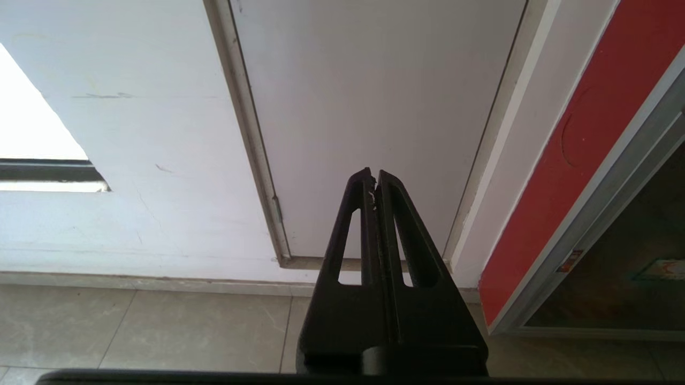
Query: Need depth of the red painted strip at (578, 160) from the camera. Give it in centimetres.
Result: 63.3cm
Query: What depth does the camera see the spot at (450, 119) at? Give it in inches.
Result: 29.8in
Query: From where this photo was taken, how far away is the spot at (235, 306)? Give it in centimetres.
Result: 125.8cm
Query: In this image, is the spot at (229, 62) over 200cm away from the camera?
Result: No
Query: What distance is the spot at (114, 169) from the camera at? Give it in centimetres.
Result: 89.9cm
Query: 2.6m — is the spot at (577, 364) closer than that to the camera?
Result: Yes
